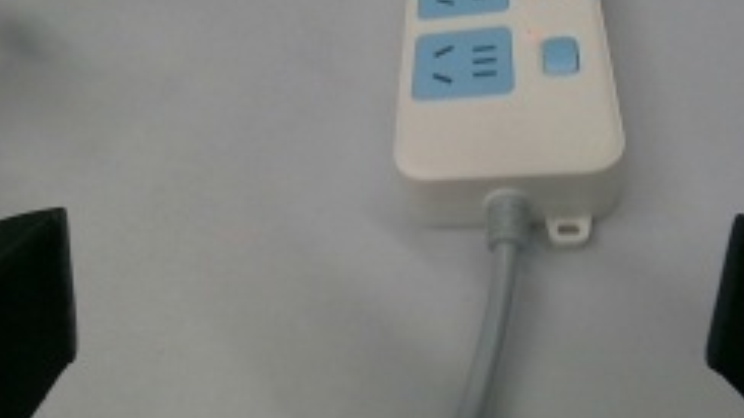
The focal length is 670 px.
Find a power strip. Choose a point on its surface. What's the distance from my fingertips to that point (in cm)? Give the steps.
Where the fingertips would meet: at (374, 218), depth ≈ 11.2 cm
Power strip: at (510, 126), depth ≈ 21.0 cm
Forward = object depth - fingertip depth = 21.0 - 11.2 = 9.8 cm
Right of the fingertips ≈ 5.1 cm
Down from the fingertips ≈ -2.3 cm
Total distance = √(forward² + right² + down²) = √(9.8² + 5.1² + (-2.3)²) = 11.3 cm
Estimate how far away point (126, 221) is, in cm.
27.1
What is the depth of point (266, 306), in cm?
22.9
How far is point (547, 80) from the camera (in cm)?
21.8
